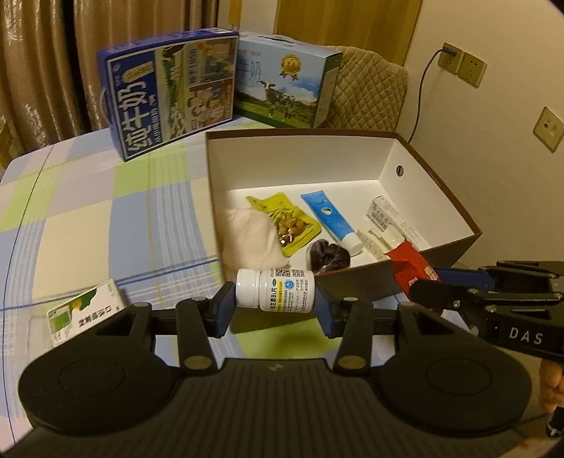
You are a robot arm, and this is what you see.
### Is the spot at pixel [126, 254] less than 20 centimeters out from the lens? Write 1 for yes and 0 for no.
0

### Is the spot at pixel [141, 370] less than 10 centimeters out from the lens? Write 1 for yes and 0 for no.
1

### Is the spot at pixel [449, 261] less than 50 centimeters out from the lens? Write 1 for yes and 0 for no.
1

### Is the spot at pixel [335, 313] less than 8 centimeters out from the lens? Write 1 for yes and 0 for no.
0

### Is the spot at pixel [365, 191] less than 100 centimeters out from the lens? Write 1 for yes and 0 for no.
1

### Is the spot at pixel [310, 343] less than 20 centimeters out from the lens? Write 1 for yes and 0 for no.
0

